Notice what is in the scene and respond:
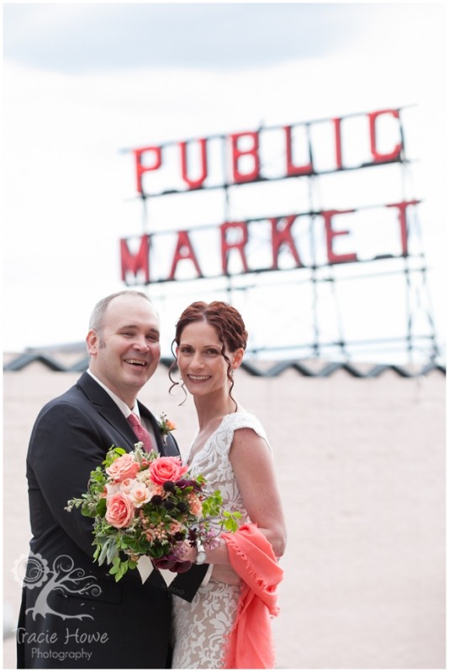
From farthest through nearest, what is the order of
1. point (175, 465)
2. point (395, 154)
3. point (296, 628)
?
point (395, 154) → point (296, 628) → point (175, 465)

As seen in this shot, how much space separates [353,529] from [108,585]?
30.6 ft

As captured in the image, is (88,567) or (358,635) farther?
(358,635)

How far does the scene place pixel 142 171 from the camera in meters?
19.0

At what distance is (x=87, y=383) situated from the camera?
4.57m

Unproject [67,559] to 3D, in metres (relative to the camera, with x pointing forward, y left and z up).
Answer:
(4.31, 0.66, -0.95)

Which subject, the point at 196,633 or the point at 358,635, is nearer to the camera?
the point at 196,633

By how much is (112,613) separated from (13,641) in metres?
6.54

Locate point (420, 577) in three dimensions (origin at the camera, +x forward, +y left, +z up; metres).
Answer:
(13.85, -2.67, -3.29)

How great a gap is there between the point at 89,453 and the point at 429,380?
414 inches

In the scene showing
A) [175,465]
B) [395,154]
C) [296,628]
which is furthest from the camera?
[395,154]

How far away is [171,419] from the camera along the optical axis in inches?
458

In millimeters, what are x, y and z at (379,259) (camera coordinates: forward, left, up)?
(16656, -2538, 1259)

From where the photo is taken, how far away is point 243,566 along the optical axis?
4.20m

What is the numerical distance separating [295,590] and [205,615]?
8.59 metres

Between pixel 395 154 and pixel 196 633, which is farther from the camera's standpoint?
pixel 395 154

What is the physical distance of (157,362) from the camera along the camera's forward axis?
15.4 ft

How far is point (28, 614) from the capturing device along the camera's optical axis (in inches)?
177

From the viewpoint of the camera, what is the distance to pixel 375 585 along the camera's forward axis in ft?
44.0

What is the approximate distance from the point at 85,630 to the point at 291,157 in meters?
14.0

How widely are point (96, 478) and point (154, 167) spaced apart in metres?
15.5

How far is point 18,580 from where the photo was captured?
473 centimetres

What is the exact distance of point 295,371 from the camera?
508 inches
